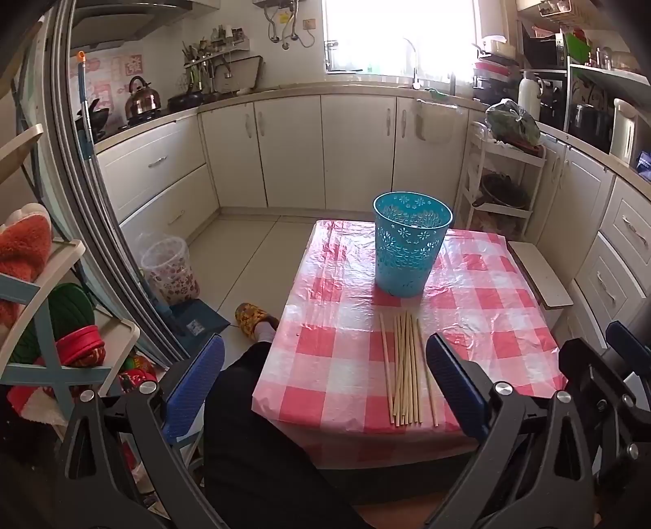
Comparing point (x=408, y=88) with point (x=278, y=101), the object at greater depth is point (x=278, y=101).
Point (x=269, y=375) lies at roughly 32 cm from the camera.
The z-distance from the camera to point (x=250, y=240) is 137 cm.
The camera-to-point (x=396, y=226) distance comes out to 35 cm.
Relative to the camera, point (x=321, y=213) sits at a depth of 146 cm.
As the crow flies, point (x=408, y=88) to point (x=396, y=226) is 99 cm.
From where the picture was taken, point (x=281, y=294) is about 105 cm away.
